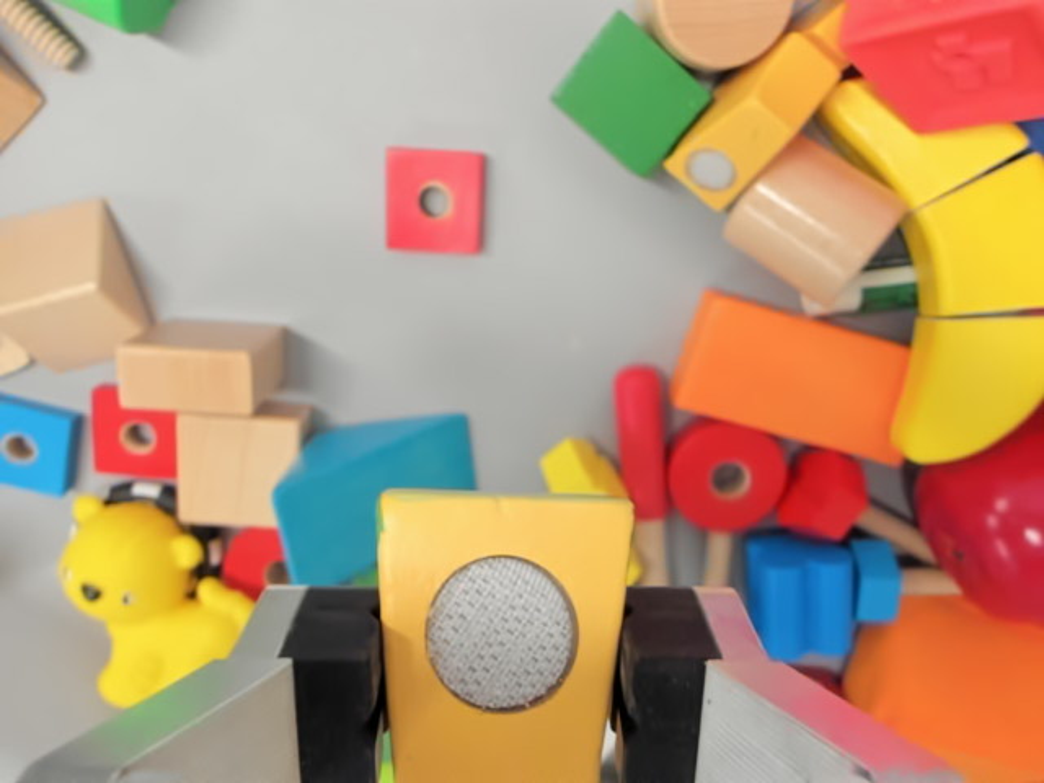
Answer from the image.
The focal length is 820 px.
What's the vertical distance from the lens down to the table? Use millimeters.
317 mm

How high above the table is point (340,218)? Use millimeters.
0 mm

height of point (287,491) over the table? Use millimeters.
59 mm

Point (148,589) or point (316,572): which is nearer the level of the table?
point (148,589)

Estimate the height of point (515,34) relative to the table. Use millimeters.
0 mm

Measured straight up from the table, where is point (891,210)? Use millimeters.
48 mm

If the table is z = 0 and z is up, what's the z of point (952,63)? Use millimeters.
73 mm

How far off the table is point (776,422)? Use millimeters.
21 mm

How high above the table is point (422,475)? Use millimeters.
21 mm

